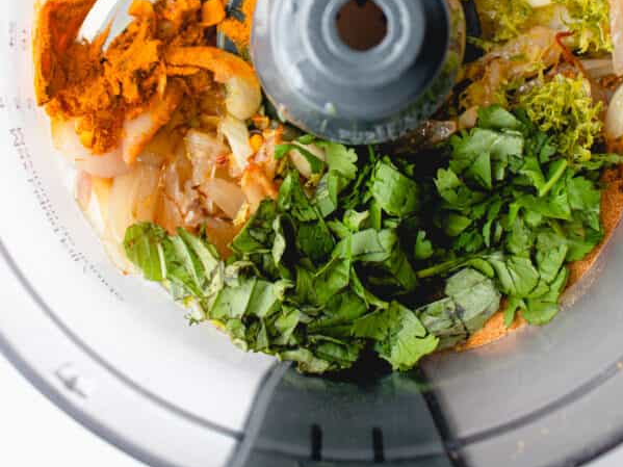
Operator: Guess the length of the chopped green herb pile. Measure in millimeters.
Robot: 105 millimeters.
